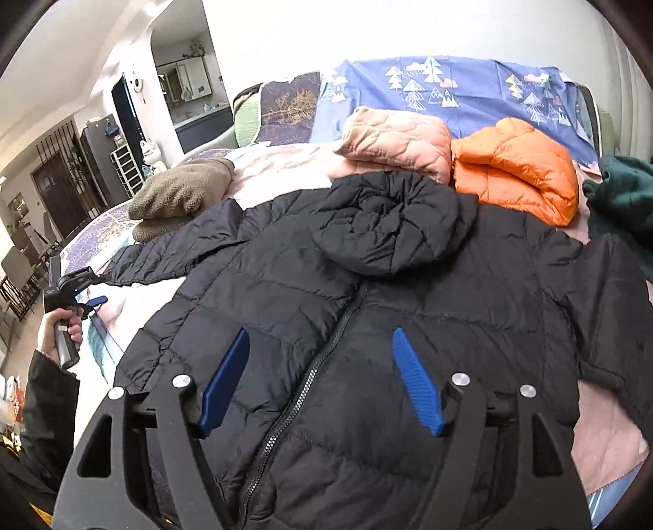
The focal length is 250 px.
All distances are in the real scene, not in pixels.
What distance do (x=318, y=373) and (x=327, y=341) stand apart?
0.03 metres

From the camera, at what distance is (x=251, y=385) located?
0.553ft

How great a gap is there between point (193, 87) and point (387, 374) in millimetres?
4371

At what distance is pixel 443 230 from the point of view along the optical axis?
9.86 inches

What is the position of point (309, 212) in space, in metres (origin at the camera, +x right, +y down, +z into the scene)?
(-0.019, -0.080, 0.361)

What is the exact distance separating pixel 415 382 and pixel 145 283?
47.4cm

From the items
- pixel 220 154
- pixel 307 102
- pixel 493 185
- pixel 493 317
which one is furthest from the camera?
pixel 307 102

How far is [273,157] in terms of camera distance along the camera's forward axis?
2.826 ft

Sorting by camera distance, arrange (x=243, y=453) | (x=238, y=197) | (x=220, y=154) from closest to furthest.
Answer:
1. (x=243, y=453)
2. (x=238, y=197)
3. (x=220, y=154)

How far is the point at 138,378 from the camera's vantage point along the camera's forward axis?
0.696 feet

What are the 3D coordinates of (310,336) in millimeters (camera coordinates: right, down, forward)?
(-10, 57, 203)

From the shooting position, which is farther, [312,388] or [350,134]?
[350,134]

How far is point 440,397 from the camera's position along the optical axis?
2.63 inches

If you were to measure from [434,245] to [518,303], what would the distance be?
106 millimetres

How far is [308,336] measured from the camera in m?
0.20

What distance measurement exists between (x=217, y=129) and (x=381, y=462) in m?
3.73

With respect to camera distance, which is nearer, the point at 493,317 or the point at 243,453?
the point at 243,453

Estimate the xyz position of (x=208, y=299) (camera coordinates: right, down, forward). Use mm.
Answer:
(-131, 36, 267)

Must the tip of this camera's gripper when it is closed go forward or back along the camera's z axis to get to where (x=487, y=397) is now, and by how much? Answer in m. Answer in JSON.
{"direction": "back", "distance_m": 0.066}

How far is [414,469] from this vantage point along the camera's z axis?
0.10 metres

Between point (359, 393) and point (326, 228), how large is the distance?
19.9 centimetres

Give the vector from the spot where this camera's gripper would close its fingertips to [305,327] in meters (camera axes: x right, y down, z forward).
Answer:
(-0.016, 0.015, 0.082)

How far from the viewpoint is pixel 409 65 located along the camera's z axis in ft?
2.78

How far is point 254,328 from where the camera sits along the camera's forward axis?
21.7cm

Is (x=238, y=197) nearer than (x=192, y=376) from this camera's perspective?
No

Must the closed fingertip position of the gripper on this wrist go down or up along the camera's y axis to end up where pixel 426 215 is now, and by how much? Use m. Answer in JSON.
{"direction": "up", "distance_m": 0.097}

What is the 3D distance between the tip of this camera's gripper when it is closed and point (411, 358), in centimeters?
5.2
